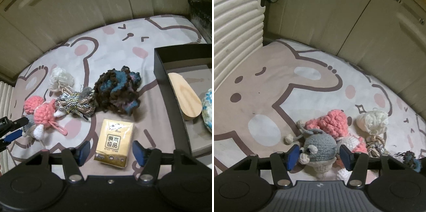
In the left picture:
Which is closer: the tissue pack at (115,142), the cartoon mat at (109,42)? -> The tissue pack
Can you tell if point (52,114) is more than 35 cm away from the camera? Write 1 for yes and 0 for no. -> 0
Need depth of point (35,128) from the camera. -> 23.2 cm
